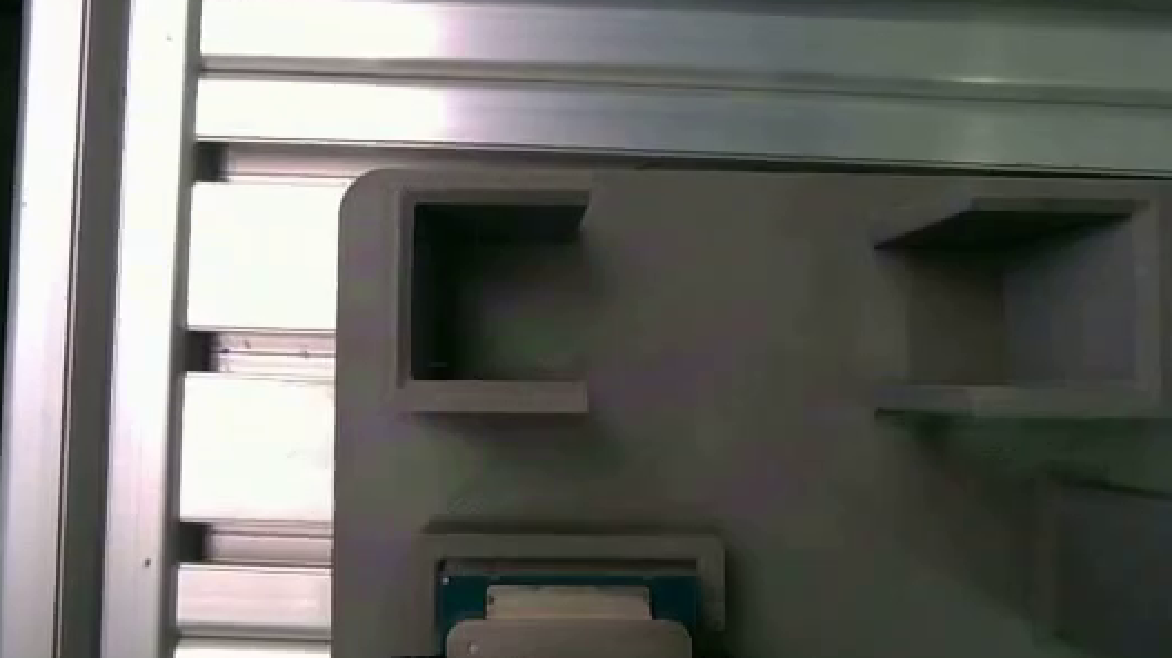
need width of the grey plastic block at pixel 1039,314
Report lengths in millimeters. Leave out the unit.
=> 47
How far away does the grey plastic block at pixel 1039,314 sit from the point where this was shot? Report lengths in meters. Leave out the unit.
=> 0.166
